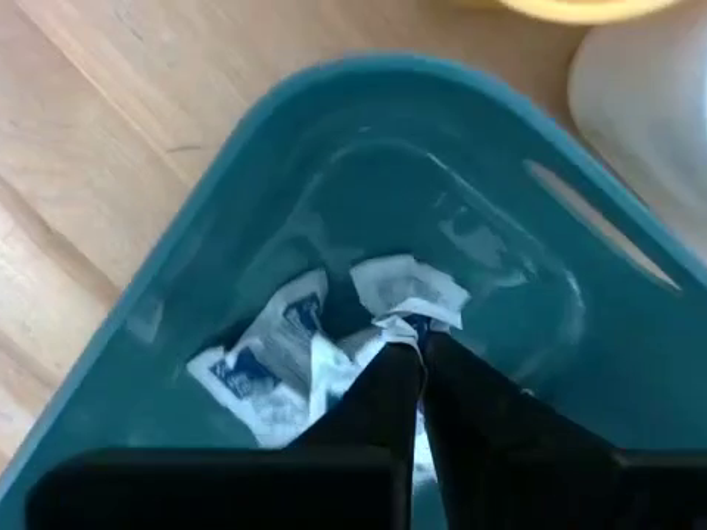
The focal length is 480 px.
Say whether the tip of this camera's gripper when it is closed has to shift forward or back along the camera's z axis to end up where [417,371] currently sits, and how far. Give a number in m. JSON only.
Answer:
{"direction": "back", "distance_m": 0.025}

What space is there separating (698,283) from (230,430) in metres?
0.164

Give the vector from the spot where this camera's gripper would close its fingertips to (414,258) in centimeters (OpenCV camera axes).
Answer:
(0.7, -2.1, 5.4)

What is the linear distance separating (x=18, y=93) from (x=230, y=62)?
65 millimetres

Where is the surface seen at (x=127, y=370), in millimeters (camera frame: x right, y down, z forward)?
(-76, 35, 162)

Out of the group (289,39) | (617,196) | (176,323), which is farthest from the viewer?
(176,323)

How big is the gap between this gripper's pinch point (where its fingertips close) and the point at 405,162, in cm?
6.7

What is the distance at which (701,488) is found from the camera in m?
0.034

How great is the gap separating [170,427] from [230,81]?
0.131 m

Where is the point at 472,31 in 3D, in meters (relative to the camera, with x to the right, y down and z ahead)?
(0.035, -0.069, 0.140)

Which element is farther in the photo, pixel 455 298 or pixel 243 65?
pixel 455 298

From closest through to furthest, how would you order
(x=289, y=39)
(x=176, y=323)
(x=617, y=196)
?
(x=617, y=196), (x=289, y=39), (x=176, y=323)

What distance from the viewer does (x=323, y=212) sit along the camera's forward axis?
158 mm

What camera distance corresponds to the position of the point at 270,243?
16.0cm

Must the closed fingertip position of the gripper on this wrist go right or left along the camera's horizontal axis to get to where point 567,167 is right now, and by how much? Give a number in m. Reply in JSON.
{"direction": "right", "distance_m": 0.026}

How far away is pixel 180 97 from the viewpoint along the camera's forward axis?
0.147 metres

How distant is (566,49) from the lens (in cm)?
14.2

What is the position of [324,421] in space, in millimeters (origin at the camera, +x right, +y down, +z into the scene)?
(-4, 21, 65)

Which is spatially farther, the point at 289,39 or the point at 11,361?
the point at 11,361

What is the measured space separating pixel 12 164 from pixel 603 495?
18.1cm

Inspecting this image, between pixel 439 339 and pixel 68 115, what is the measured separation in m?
0.132

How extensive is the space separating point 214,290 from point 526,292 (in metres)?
0.109

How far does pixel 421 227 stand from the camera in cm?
15.9

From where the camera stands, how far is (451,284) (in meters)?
0.166

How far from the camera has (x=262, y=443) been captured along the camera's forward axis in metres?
0.190

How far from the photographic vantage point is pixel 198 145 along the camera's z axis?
0.152 meters
